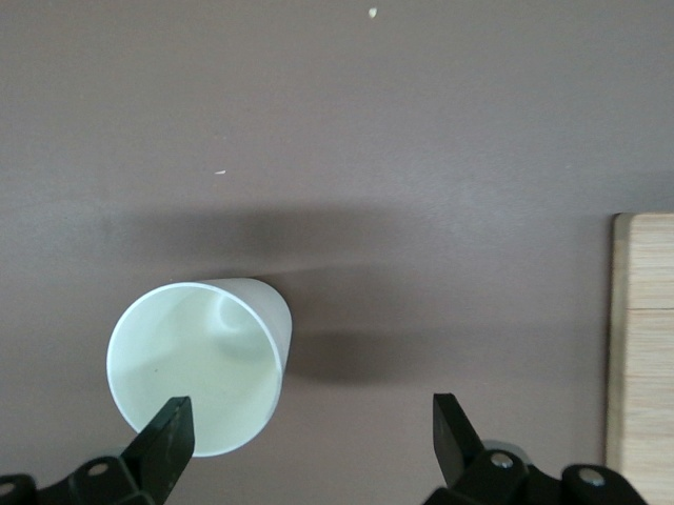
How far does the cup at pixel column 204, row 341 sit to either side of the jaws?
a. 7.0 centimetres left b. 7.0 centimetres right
a.
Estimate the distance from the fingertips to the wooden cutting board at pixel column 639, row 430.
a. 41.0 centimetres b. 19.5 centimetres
b.
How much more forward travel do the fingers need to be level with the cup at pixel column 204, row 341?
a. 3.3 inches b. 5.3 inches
a.
